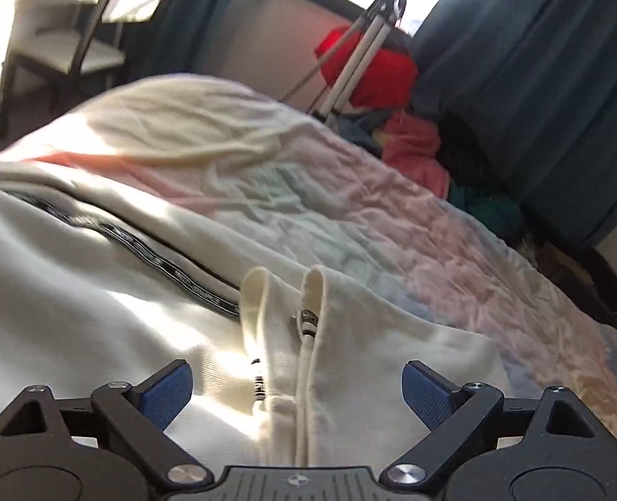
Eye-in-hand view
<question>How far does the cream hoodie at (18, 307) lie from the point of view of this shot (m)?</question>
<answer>Roughly 0.150m.</answer>
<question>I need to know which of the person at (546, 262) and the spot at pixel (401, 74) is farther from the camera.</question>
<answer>There isn't a person in this view.</answer>
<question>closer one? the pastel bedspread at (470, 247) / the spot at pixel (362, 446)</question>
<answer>The spot at pixel (362, 446).</answer>
